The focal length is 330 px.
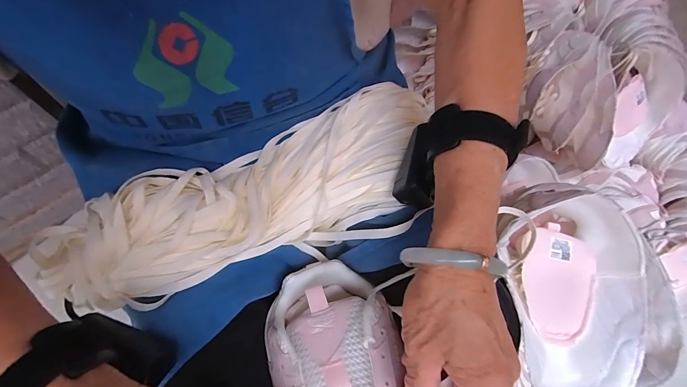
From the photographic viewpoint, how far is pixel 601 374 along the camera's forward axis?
341 millimetres

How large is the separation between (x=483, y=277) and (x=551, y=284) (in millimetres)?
247

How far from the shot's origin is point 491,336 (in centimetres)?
18.6

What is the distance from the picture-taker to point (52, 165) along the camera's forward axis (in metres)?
0.61

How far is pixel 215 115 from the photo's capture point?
0.26 meters

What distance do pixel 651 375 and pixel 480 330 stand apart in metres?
0.30

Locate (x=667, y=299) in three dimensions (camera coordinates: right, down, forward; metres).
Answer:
(0.336, 0.109, 0.343)

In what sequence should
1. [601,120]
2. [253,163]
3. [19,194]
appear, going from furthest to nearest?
[19,194] > [601,120] > [253,163]

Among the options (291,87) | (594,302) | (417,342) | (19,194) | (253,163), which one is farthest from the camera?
(19,194)

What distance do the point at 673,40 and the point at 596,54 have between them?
17.9cm

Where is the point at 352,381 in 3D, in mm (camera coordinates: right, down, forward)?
(7, 134, 238)

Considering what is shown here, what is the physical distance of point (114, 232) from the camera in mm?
262

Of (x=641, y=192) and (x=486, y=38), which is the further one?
(x=641, y=192)

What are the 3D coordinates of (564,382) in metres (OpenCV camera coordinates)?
(0.230, 0.197, 0.347)

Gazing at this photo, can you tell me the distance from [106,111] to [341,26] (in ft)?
0.63

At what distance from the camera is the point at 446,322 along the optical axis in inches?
7.38

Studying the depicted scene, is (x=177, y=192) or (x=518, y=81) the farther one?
(x=177, y=192)

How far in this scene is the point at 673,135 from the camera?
2.263ft

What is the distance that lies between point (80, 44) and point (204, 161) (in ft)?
0.43

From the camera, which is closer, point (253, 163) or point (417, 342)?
point (417, 342)

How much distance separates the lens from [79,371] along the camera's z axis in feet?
0.58

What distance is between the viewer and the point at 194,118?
10.32 inches

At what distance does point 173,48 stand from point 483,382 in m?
0.27
